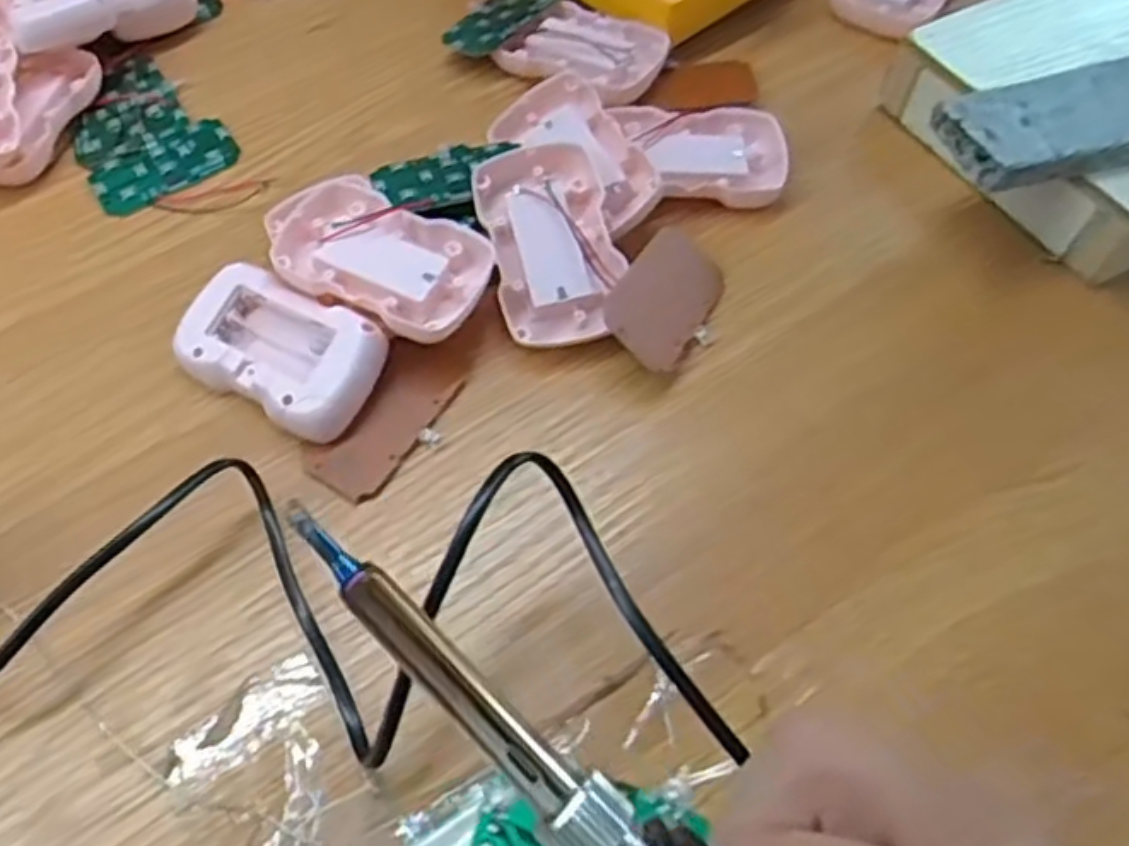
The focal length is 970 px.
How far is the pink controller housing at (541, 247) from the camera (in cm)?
41.8
